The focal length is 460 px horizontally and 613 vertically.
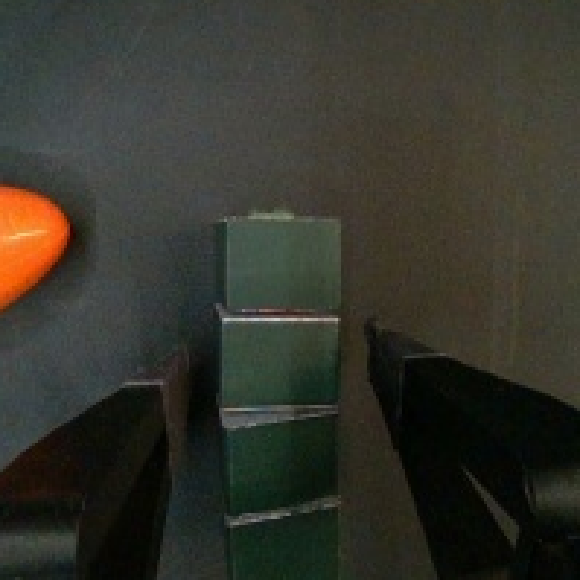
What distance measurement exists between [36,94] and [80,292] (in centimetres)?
5.6

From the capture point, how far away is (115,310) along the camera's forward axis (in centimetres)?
17.1

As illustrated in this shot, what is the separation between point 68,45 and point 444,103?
14.8cm

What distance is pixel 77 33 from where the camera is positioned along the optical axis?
0.161 meters

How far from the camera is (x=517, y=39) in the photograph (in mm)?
197

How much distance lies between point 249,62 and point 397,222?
0.077 m

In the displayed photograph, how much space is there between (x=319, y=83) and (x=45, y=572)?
15.5 centimetres

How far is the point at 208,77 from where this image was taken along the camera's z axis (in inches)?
6.77

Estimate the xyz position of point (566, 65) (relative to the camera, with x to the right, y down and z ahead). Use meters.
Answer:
(0.122, -0.074, 0.203)

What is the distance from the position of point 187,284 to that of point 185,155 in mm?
37

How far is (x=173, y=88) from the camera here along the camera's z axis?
17.0 cm

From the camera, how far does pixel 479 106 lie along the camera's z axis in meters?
0.196

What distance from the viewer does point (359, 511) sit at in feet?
0.646

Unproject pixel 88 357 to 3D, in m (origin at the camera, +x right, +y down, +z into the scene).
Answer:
(-0.076, 0.019, 0.170)

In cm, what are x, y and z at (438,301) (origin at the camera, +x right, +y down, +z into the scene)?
(6.4, 0.4, 19.8)

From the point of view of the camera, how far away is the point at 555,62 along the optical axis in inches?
7.95

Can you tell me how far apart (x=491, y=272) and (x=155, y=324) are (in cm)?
14.3

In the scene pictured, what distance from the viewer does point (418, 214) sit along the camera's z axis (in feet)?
0.635
